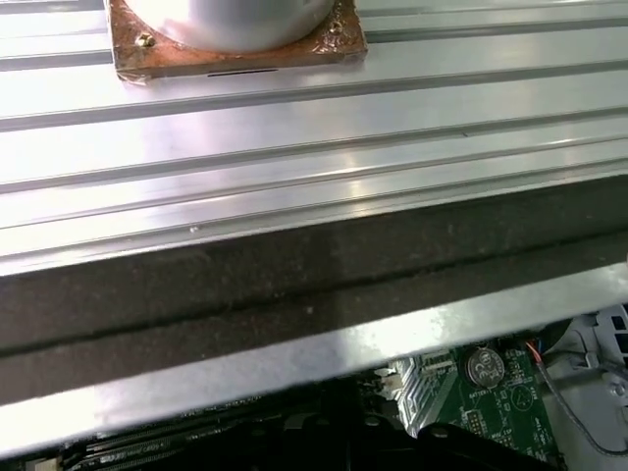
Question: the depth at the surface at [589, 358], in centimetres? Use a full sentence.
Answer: The camera sees the surface at [589, 358] at a depth of 22.6 cm.

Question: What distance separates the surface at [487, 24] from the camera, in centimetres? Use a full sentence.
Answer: In camera coordinates, the surface at [487, 24] has a depth of 29.0 cm.

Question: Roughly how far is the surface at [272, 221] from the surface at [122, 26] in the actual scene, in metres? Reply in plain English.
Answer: Straight-line distance, the surface at [272, 221] to the surface at [122, 26]: 0.151 m.

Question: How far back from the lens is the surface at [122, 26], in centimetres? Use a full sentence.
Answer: From the lens, the surface at [122, 26] is about 23.5 cm away.

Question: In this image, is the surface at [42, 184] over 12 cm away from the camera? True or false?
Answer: True

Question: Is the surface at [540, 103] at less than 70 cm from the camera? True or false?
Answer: True

